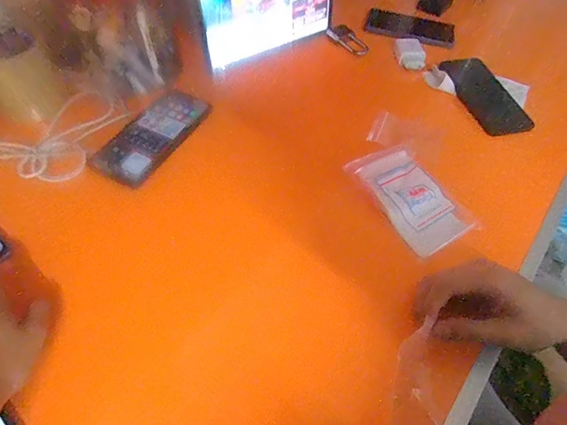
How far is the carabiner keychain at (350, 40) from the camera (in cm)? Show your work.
Edges: (331, 26), (364, 54)
Real span ≈ 7.9 cm
Apparent span = sqrt((364 - 331)^2 + (54 - 26)^2) = 43 px
Focal length ≈ 350 px
Distance = focal length * real span / apparent span = 350 * 7.9 / 43 = 64.3 cm
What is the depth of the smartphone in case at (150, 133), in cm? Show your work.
Edges: (109, 177), (191, 95)
Real span ≈ 15.7 cm
Apparent span = sqrt((191 - 109)^2 + (177 - 95)^2) = 116 px
Distance = focal length * real span / apparent span = 350 * 15.7 / 116 = 47.4 cm
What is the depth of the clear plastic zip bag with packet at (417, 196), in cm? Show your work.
Edges: (371, 153), (447, 245)
Real span ≈ 14.2 cm
Apparent span = sqrt((447 - 371)^2 + (245 - 153)^2) = 119 px
Distance = focal length * real span / apparent span = 350 * 14.2 / 119 = 41.8 cm
